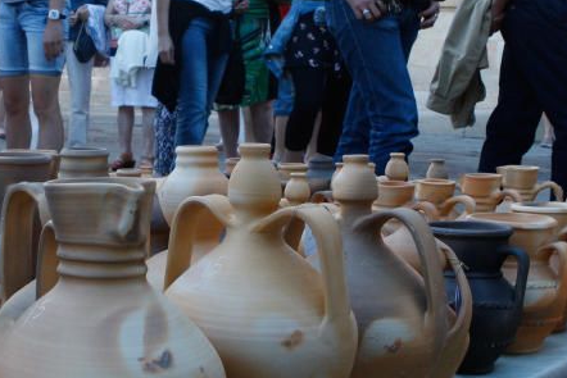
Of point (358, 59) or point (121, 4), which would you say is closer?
point (358, 59)

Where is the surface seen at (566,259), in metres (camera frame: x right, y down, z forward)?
(0.65, 0.16, 2.53)

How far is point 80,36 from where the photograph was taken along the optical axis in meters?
7.38

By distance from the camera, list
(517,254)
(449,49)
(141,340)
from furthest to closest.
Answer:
(449,49) → (517,254) → (141,340)

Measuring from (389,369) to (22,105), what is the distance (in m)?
3.21

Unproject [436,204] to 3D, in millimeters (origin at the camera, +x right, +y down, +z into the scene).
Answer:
(414, 40, 2924)

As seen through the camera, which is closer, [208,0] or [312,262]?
[312,262]

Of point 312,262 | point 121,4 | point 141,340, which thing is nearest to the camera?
point 141,340

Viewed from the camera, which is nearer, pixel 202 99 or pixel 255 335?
pixel 255 335

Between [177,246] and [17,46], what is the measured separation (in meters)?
3.18

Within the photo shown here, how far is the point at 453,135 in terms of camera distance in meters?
11.5

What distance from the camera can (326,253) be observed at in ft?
5.08

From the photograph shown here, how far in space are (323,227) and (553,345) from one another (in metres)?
1.33

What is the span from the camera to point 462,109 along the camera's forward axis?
15.1 ft

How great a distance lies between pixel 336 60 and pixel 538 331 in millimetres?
2594

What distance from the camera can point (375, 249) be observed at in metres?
1.90

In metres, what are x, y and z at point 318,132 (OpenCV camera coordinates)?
(0.17, -0.28, 5.17)

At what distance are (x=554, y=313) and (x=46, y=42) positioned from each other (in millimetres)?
2718

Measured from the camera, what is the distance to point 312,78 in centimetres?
491

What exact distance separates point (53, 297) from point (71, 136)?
19.0 ft

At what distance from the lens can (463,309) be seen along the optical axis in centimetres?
207

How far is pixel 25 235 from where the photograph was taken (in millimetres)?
1842

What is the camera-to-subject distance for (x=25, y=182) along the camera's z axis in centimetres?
182
